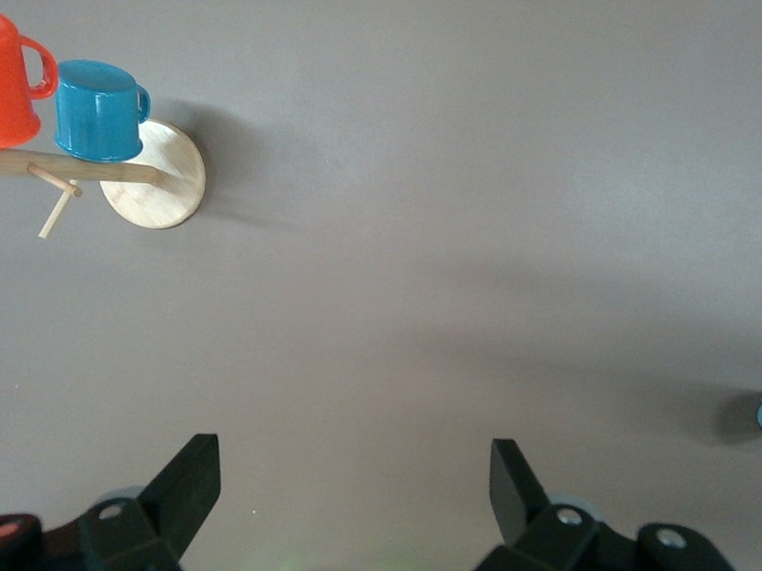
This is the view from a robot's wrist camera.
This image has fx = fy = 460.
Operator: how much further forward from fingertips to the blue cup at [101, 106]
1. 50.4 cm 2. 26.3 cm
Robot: 2.
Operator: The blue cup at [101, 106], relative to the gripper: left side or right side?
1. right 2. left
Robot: 2.
